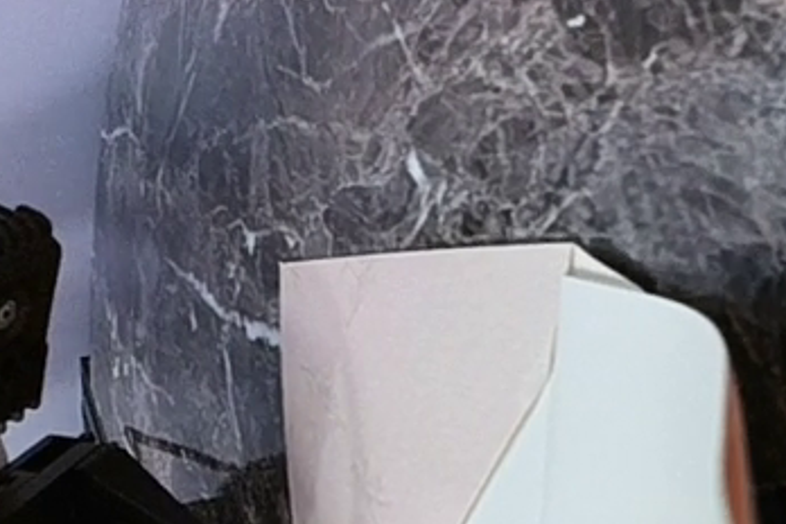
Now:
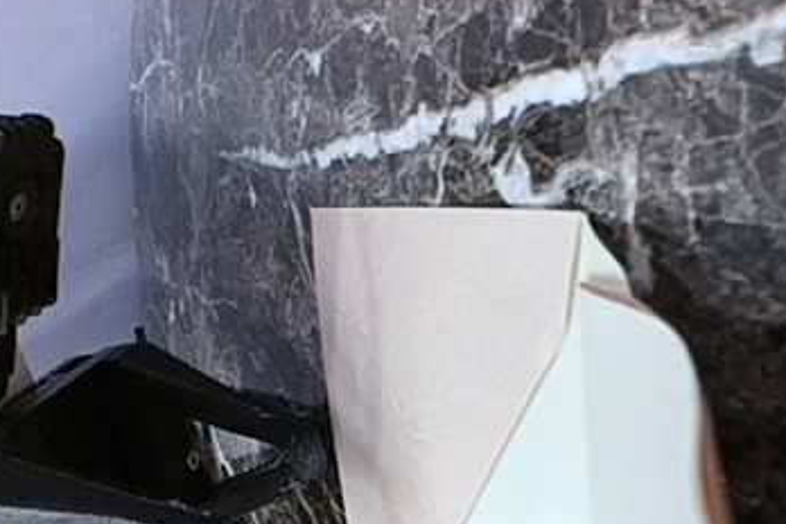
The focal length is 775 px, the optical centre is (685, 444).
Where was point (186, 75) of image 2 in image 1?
[149, 165]
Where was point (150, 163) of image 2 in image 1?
[110, 219]
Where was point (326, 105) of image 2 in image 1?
[255, 286]
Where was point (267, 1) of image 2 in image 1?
[218, 151]
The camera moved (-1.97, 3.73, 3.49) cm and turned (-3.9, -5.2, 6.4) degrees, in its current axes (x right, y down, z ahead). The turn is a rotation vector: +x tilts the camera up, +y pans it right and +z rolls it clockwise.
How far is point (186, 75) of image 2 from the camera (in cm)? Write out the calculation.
Match in image 1: (149, 165)
Lens distortion: too large to triangulate
Estimated depth ≈ 25.7 cm
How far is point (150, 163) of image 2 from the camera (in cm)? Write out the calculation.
Match in image 1: (110, 219)
Lens distortion: too large to triangulate
Estimated depth ≈ 34.2 cm
